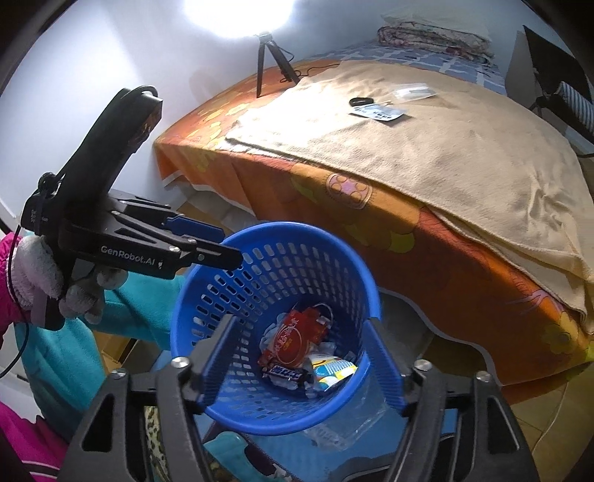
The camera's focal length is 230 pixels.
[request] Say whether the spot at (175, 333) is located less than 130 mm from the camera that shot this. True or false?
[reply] False.
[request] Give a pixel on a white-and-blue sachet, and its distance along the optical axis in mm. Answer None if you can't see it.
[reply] (378, 112), 275 mm
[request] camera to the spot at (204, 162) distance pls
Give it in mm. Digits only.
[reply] 451
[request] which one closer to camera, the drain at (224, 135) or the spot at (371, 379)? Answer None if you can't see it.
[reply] None
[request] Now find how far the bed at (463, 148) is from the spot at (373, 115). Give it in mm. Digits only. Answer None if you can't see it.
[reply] 138
